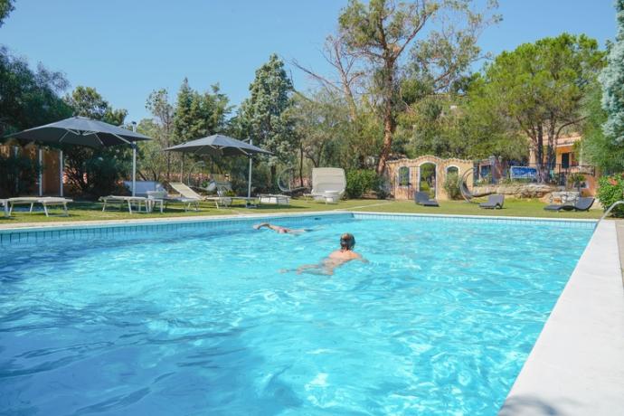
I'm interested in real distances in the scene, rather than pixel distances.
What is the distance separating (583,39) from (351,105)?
13.2 meters

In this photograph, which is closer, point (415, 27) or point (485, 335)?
point (485, 335)

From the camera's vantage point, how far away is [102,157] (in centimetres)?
1647

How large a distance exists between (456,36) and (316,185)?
12.2m

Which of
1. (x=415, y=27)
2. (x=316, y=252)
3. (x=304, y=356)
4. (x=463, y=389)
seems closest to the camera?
(x=463, y=389)

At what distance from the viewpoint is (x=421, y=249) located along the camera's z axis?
8445 mm

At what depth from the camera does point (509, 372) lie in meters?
3.07

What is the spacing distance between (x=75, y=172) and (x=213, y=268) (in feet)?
42.9

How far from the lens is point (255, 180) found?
23.2m

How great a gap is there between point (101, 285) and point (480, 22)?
24.3 metres

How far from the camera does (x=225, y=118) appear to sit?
2441 centimetres

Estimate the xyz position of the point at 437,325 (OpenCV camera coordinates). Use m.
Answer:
(1.22, 1.14, 4.09)

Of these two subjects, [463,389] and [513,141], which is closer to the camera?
[463,389]

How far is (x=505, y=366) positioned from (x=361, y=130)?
861 inches

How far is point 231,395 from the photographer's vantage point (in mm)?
2730

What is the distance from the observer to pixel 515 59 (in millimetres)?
24016

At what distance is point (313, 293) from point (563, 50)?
79.7 ft

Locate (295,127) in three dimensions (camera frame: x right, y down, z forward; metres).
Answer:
(-0.95, -4.57, 23.94)

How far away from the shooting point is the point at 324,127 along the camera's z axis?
24703 millimetres

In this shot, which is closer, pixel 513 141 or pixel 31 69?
pixel 31 69

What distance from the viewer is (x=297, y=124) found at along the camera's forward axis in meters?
24.2

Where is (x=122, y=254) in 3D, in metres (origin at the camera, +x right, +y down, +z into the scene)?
(-3.26, 0.80, 7.23)

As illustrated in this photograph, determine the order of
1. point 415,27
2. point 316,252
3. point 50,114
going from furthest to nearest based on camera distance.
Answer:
point 415,27
point 50,114
point 316,252
